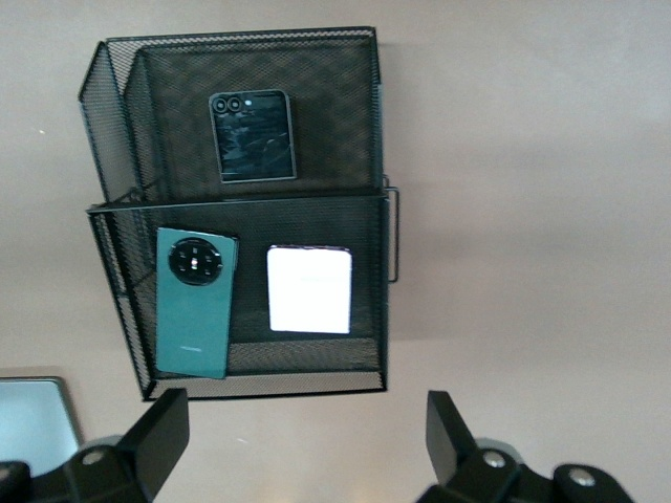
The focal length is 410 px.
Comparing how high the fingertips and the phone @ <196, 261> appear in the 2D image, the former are lower.
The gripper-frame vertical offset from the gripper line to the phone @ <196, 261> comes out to 29 millimetres up.
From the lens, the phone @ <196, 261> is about 365 millimetres away.
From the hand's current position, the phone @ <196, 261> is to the left.
